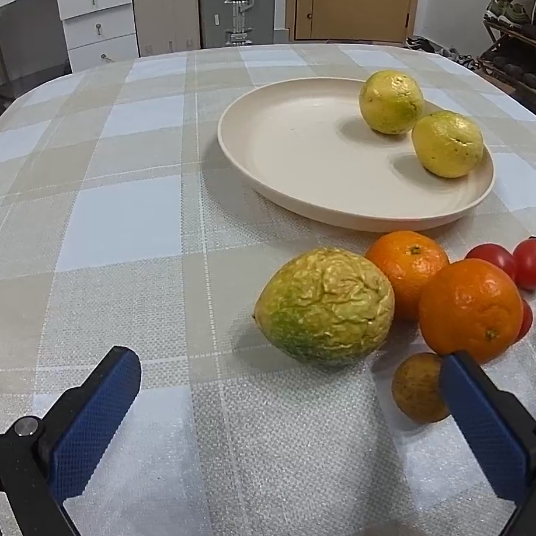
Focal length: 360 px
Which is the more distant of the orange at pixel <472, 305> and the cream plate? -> the cream plate
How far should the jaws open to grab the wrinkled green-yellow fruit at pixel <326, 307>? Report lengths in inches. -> about 1.8 in
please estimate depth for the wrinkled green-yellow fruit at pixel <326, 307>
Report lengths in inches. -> about 4.6 in
